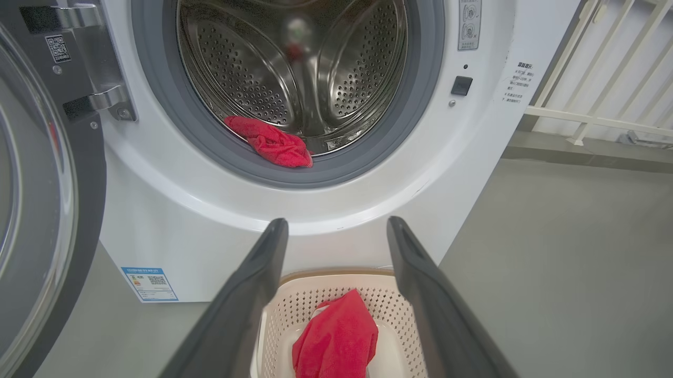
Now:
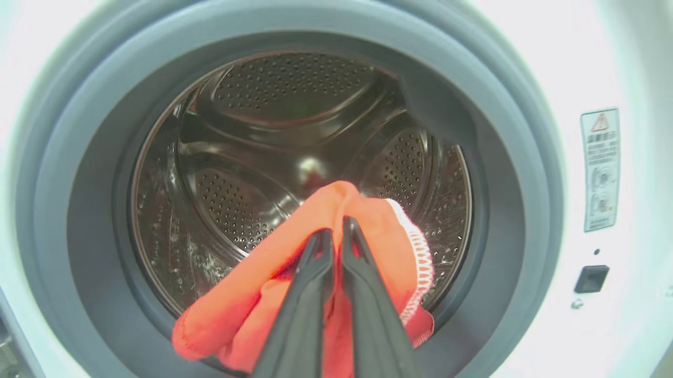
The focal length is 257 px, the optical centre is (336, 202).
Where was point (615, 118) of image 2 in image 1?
out of view
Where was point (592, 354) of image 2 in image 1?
[457, 138]
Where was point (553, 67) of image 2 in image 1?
out of view
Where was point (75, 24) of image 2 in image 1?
out of view
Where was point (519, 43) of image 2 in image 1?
out of view
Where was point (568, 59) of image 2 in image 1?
out of view
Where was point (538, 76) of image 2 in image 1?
out of view
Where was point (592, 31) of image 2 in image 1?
out of view
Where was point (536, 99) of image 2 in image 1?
out of view
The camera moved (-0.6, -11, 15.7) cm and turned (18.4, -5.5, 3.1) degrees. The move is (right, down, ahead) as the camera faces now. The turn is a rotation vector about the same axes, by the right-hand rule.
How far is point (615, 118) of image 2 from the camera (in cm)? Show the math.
Same point in image 1: out of view, so can't triangulate
Depth ≈ 14.6 cm
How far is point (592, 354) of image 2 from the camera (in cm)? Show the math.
Same point in image 1: (457, 138)
Lens distortion: too large to triangulate
Depth ≈ 19.8 cm
